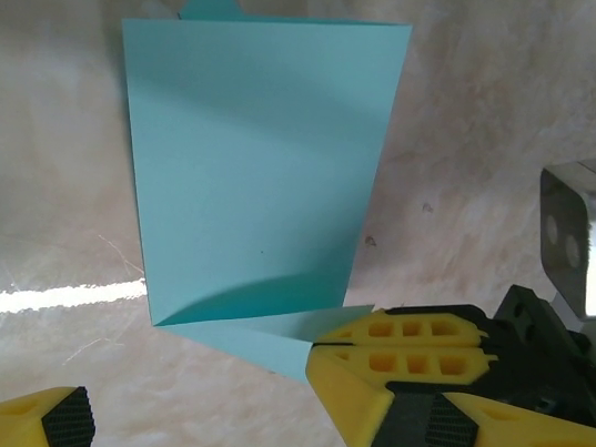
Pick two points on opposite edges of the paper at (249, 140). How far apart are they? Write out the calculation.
True size: about 12.5 cm
Edge pixels: (220, 348), (267, 20)
Size in pixels = sqrt((267 - 220)^2 + (348 - 20)^2) = 331 px
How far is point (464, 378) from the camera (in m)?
0.14
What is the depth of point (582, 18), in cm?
29.8
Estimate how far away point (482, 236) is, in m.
0.34
